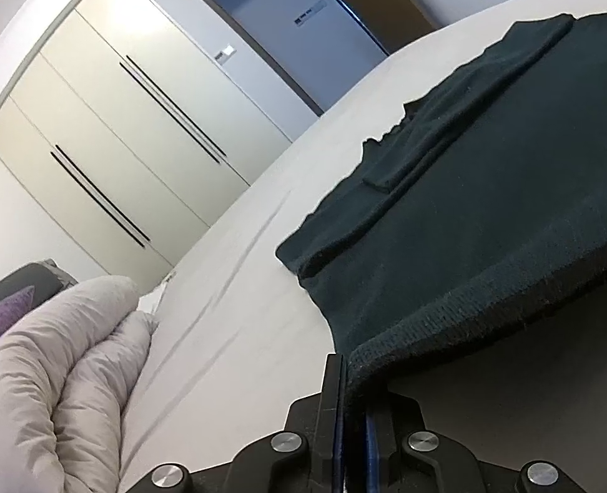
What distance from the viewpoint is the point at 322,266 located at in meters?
0.462

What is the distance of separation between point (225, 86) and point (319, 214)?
2.392 m

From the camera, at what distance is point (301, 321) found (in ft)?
1.348

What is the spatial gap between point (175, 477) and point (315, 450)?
0.104 ft

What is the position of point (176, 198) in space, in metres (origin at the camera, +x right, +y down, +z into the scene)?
(-0.936, -0.355, 2.748)

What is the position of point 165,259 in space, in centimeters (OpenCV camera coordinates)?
(-105.2, 8.9, 284.4)

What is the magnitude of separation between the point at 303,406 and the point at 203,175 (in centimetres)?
279.9

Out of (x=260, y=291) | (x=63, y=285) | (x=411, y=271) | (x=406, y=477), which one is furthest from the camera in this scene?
(x=63, y=285)

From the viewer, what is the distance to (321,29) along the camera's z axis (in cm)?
344.3

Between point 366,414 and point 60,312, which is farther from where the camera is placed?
point 60,312

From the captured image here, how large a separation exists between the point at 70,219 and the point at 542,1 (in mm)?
3084

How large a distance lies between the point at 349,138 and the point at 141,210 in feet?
7.413

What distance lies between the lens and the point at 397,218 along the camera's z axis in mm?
394

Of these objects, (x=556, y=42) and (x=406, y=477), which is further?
(x=556, y=42)

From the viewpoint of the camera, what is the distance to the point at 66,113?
2438 millimetres

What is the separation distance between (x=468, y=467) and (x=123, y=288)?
1070 mm

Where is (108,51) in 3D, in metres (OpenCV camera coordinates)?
(-1.484, -1.448, 2.377)

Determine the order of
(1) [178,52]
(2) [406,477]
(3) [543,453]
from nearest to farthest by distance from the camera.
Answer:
(2) [406,477]
(3) [543,453]
(1) [178,52]

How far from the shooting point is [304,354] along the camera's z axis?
14.16 inches

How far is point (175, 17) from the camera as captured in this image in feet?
9.168

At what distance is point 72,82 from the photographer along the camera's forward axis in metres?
2.382

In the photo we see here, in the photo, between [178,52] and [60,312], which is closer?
[60,312]

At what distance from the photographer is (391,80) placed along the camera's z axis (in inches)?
41.70
